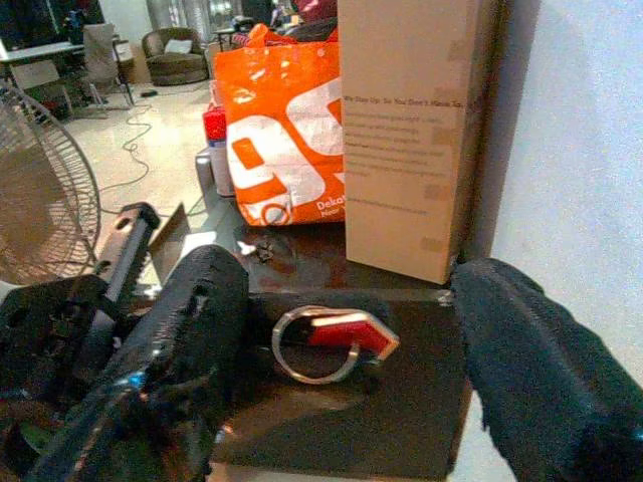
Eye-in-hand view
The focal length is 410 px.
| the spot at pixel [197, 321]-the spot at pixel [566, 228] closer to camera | the spot at pixel [197, 321] |
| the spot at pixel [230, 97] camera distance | 68.5 cm |
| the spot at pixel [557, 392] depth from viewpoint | 6.2 cm |
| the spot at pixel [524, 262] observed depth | 45.5 cm |
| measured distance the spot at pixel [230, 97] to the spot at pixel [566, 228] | 54.7 cm |
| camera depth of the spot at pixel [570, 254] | 35.4 cm |
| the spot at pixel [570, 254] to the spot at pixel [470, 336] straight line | 32.6 cm |
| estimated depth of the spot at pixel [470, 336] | 8.7 cm |
